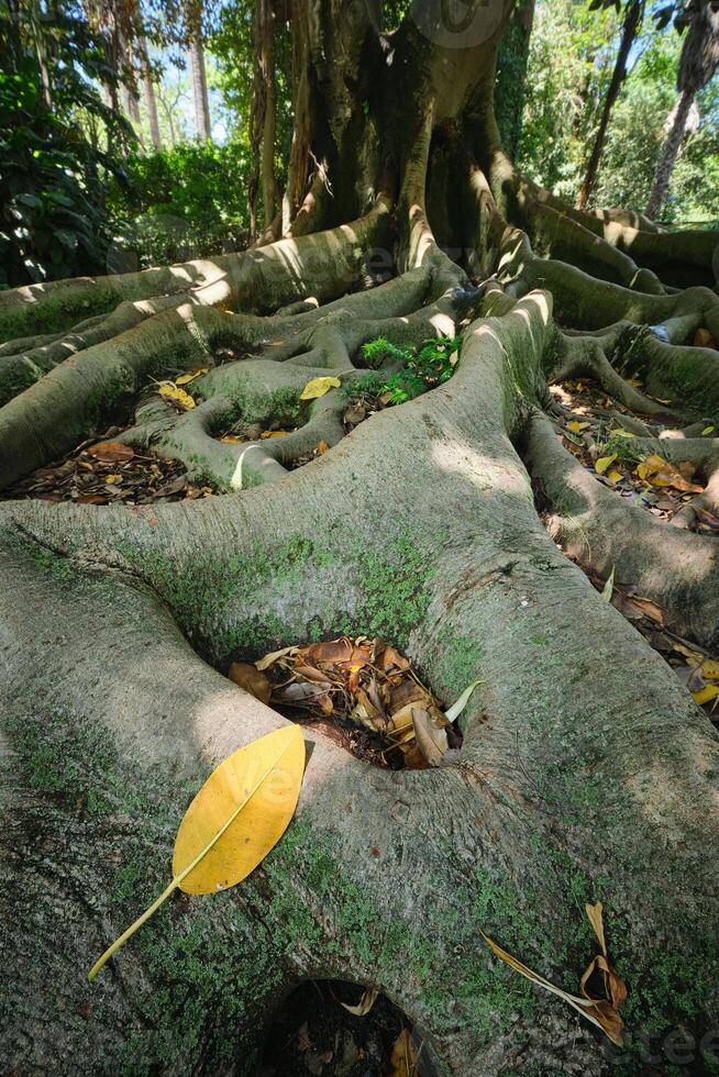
<question>closer one? the pile of dead leaves @ (358, 698) / the leaf stem @ (132, 929)</question>
<answer>The leaf stem sits closer.</answer>
<question>Checking: how far is the yellow fallen leaf @ (233, 821) from my camera right now? Give it in mm.</question>
<answer>Depth: 468 millimeters.</answer>
<question>Estimate the camera's range to the point at (400, 823). Give it in mm.</question>
<answer>Roughly 471 millimeters.</answer>
<question>How distant is the pile of dead leaves @ (358, 698) from the yellow fallen leaf @ (233, 821)? Give it in mm.</question>
<answer>Roughly 162 millimeters.</answer>
<question>Could you work out the distance between the leaf stem @ (132, 929) and the point at (206, 851)? Give it in mm.</question>
<answer>Roughly 70 millimeters.</answer>
<question>Measure the straight-line distance from the point at (400, 823) to the point at (77, 632). Give it in mm.</question>
<answer>Looks like 304 millimeters.</answer>
